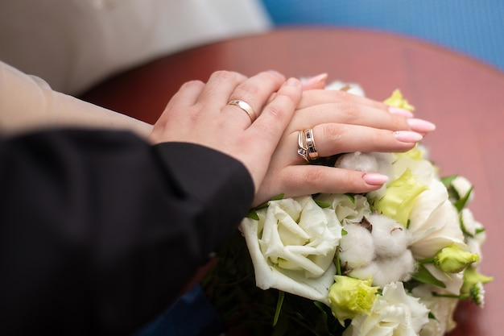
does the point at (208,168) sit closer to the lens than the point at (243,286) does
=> yes
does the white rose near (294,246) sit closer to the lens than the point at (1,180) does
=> no
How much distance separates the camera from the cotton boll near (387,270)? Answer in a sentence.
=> It's 515mm away.
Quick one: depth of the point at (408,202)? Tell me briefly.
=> Approximately 523mm.
